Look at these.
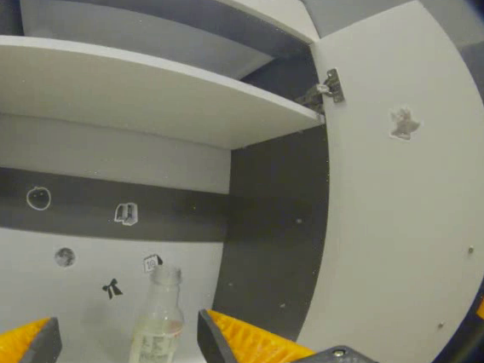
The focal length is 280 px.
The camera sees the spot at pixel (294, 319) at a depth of forty centimetres.
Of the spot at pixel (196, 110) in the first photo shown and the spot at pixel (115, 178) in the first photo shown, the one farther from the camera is the spot at pixel (115, 178) in the first photo shown.
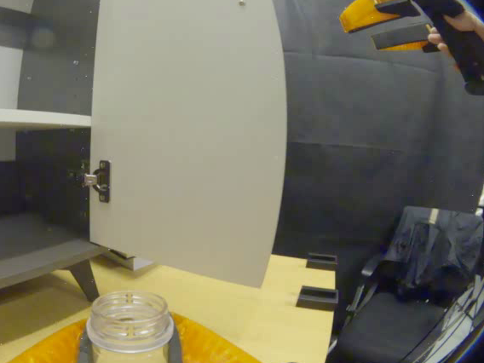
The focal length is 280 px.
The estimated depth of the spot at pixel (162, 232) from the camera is thirty-two centimetres.
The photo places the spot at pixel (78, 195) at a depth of thirty-five centimetres.
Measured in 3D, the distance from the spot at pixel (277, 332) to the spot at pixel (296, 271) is twenty-six centimetres.
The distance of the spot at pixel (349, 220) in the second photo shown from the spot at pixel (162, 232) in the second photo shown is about eighty-eight centimetres.
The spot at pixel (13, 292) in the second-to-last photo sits thirty-two centimetres from the camera.
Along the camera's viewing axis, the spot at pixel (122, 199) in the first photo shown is forty-six centimetres out.
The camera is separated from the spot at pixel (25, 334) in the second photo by twenty-five centimetres.
